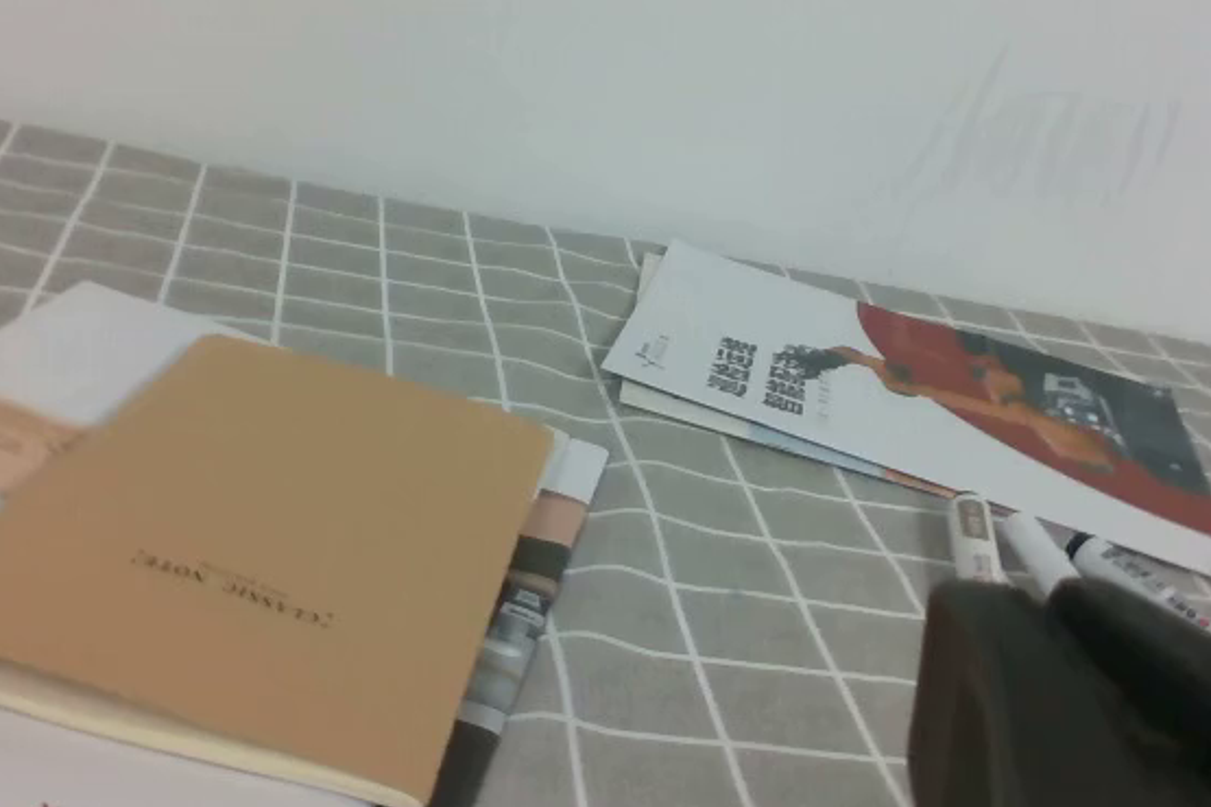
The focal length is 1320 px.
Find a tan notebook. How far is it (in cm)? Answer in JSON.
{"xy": [247, 579], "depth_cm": 38.5}
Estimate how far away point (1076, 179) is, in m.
0.774
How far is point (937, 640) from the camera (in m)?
0.112
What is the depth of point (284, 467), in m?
0.443
